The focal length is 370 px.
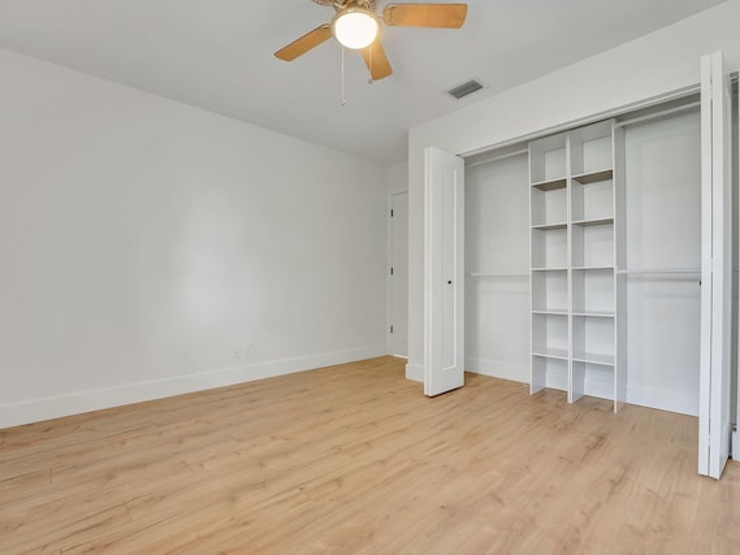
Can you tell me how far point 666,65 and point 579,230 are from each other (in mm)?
1324

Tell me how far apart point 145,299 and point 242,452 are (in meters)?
1.80

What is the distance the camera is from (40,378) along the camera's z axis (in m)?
2.74

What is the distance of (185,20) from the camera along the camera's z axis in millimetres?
2361

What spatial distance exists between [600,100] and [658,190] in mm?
903

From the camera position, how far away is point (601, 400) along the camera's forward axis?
325 centimetres

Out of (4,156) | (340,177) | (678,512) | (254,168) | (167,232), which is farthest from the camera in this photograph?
(340,177)

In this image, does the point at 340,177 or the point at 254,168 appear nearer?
the point at 254,168

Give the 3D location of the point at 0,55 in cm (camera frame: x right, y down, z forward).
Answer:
(-267, -161, 262)

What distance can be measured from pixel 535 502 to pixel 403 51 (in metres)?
2.91

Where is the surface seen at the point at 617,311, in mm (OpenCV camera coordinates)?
(1984, 272, 3009)

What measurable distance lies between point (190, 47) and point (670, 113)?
363cm

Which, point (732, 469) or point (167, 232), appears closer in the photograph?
point (732, 469)

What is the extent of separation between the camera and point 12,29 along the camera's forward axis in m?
2.43

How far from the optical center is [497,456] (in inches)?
87.4

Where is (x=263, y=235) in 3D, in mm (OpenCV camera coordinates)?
(-1189, -463, 4086)

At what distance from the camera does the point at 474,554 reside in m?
1.42

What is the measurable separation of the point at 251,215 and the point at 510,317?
299 cm

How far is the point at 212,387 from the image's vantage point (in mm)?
3621

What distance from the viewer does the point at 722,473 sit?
79.6 inches

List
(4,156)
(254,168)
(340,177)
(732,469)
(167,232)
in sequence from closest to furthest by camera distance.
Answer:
(732,469) → (4,156) → (167,232) → (254,168) → (340,177)

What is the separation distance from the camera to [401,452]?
2.26 metres

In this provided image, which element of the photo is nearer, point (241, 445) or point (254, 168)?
point (241, 445)
